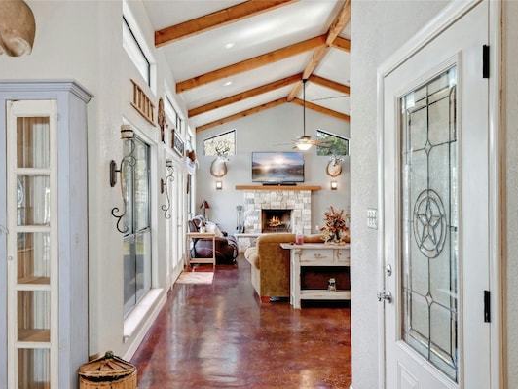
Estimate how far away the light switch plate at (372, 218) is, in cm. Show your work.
Endpoints: (372, 207), (372, 229)
Real size ≈ 12.1 cm
Apparent size = 229 - 207 = 22 px
Focal length ≈ 390 px
Distance = focal length × real size / apparent size = 390 × 12.1 / 22 = 214.5 cm
